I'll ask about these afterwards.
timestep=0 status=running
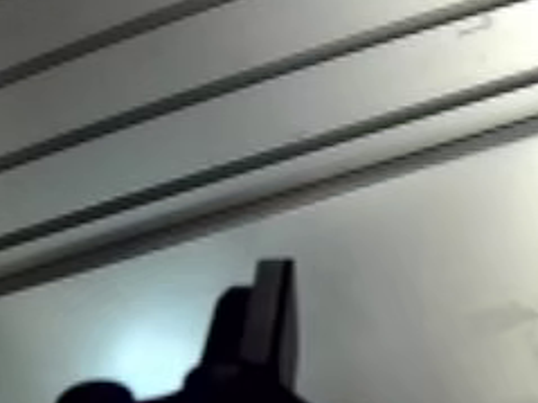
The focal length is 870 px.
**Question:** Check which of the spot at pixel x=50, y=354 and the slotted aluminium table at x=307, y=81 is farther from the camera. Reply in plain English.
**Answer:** Measured from the camera, the farther of the spot at pixel x=50, y=354 and the slotted aluminium table at x=307, y=81 is the spot at pixel x=50, y=354.

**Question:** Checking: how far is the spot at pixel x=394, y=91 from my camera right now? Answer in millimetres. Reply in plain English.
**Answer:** From the lens, the spot at pixel x=394, y=91 is about 485 millimetres away.

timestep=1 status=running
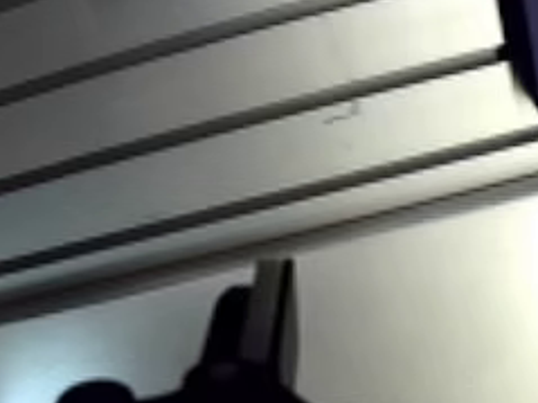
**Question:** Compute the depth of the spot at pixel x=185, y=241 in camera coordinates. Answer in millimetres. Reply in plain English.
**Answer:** Measured from the camera, the spot at pixel x=185, y=241 is 498 millimetres away.

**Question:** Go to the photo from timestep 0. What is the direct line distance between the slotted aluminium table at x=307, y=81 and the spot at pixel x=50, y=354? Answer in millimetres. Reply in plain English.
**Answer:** Straight-line distance, the slotted aluminium table at x=307, y=81 to the spot at pixel x=50, y=354: 257 millimetres.

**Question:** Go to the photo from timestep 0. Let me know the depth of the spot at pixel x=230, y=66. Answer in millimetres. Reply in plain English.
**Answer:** The spot at pixel x=230, y=66 lies at roughly 487 millimetres from the camera.

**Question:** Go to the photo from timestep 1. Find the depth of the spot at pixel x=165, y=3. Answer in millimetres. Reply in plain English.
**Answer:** The picture puts the spot at pixel x=165, y=3 at a depth of 438 millimetres.

